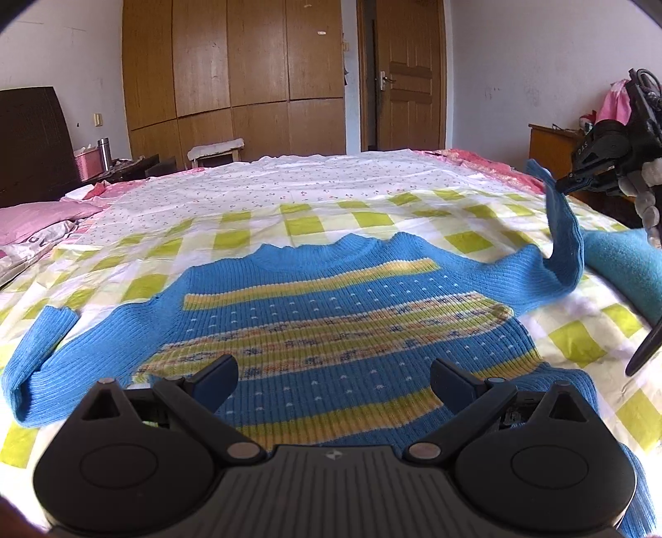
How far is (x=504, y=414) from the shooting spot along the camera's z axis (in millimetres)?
80

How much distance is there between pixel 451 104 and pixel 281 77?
1.82m

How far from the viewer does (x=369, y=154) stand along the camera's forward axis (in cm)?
115.2

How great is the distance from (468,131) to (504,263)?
2883mm

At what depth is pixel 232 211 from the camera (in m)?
0.59

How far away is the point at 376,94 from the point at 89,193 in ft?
8.04

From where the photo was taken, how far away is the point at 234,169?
3.491ft

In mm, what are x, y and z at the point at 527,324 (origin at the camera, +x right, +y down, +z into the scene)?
(198, 38, 269)

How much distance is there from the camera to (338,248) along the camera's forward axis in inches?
14.83

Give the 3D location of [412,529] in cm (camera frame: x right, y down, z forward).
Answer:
(1.3, 4.0, 3.8)

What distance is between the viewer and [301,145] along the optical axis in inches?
84.06

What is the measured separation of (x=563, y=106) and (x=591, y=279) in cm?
195.7

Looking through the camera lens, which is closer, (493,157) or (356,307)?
(356,307)

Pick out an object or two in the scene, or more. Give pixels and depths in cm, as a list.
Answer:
- small blue ribbed sweater (331, 327): 26.7 cm
- bed (315, 199): 61.8 cm

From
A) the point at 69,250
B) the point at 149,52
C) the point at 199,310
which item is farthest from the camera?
the point at 149,52

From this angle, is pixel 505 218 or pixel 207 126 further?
pixel 207 126

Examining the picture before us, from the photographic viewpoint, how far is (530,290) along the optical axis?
0.978ft

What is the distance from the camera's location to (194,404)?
77mm
